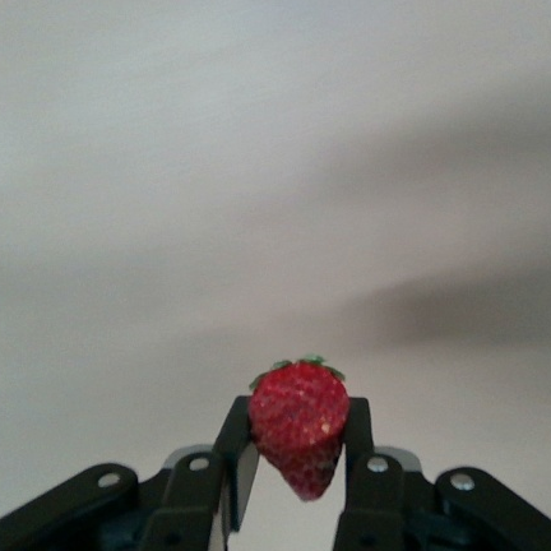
- Would the red strawberry go between two walls 0.01 m apart?
- nope
- What is the depth value of the red strawberry? Answer in metres. A rough figure will do.
- roughly 0.14 m
